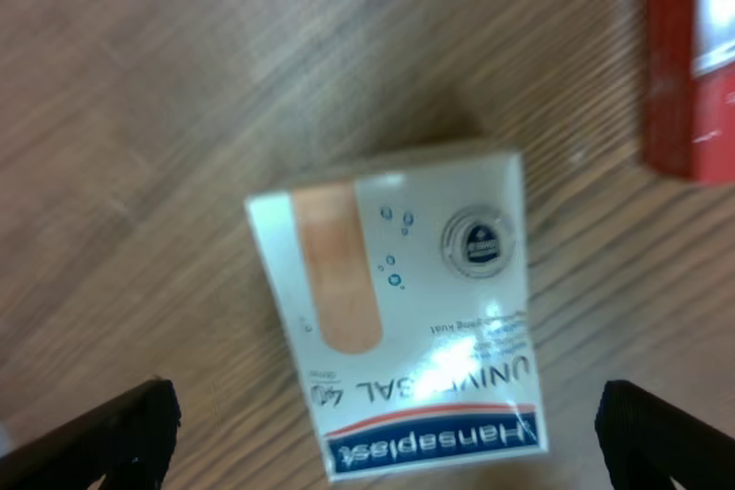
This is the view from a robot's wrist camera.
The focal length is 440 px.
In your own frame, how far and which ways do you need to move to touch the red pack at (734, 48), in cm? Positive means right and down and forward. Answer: [+9.7, -7.0, +6.1]
